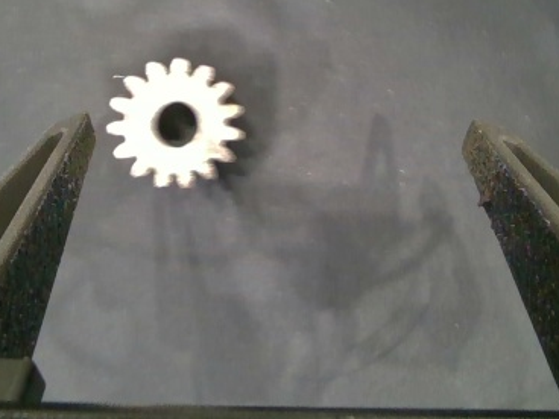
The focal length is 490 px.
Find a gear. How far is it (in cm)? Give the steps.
Pixel: (175, 129)
Edge pixels: (106, 127), (231, 119)
Size in pixels = sqrt((231 - 106)^2 + (127 - 119)^2) = 125 px
Actual size ≈ 4.0 cm
Distance from the camera = focal length * actual size / size in pixels = 490 * 4.0 / 125 = 15.7 cm
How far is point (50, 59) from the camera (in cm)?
17.3
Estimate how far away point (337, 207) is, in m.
0.198
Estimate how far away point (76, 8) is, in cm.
17.2
